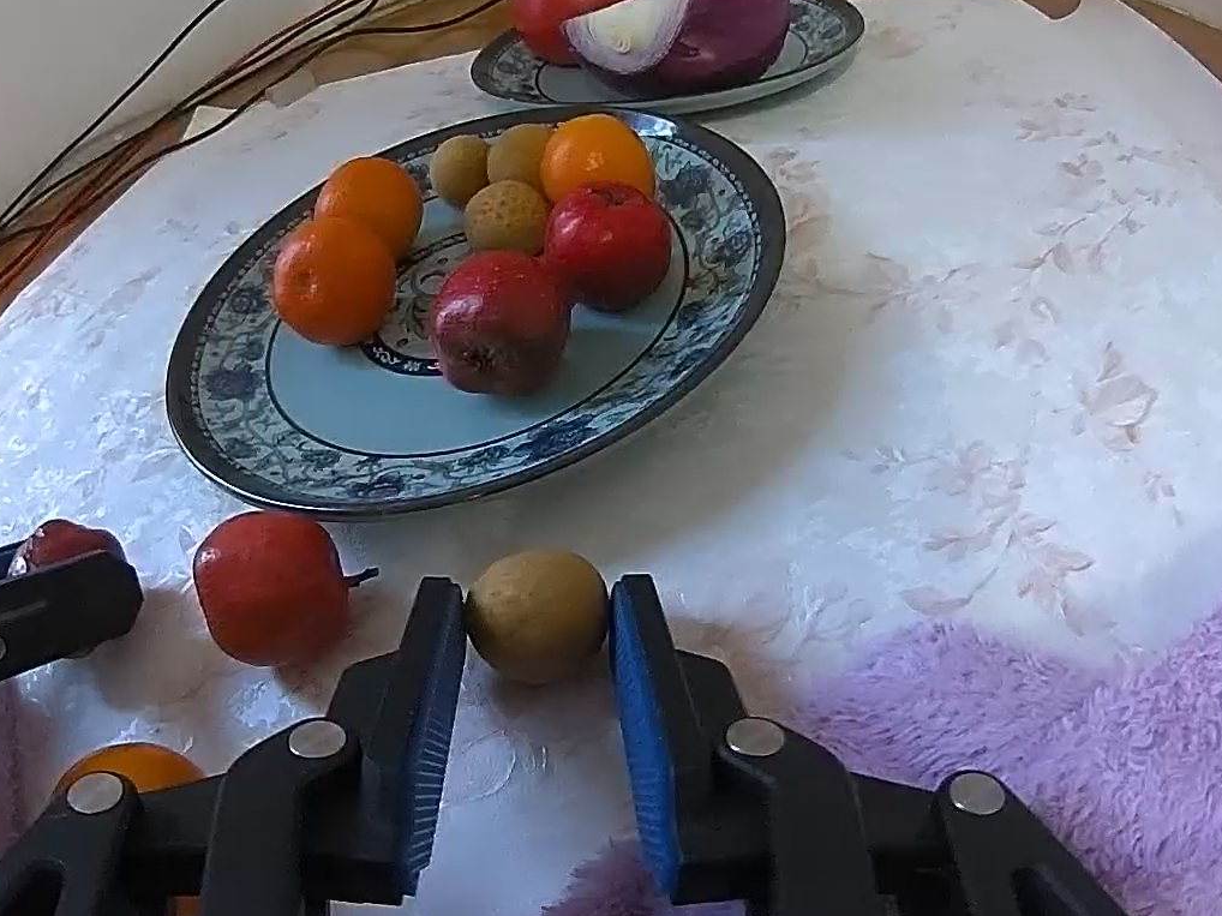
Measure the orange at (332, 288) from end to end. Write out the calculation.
True size ≈ 3.5 cm
Endpoints: (329, 345), (337, 216)
Size in pixels = √((337 - 329)² + (345 - 216)²) = 129 px
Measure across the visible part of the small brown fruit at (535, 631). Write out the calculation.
True size ≈ 2.2 cm
Endpoints: (535, 551), (535, 683)
Size in pixels = 683 - 551 = 132 px
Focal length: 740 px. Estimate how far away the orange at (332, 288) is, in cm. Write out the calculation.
Distance = focal length · true size / size in pixels = 740 · 3.5 / 129 = 20.1 cm
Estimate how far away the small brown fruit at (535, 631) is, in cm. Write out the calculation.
Distance = focal length · true size / size in pixels = 740 · 2.2 / 132 = 12.3 cm
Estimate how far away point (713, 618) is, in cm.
12.5
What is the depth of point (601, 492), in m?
0.151
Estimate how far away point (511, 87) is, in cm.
30.1
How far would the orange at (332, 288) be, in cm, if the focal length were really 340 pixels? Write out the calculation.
Distance = focal length · true size / size in pixels = 340 · 3.5 / 129 = 9.2 cm
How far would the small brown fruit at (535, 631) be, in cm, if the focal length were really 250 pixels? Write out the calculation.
Distance = focal length · true size / size in pixels = 250 · 2.2 / 132 = 4.2 cm
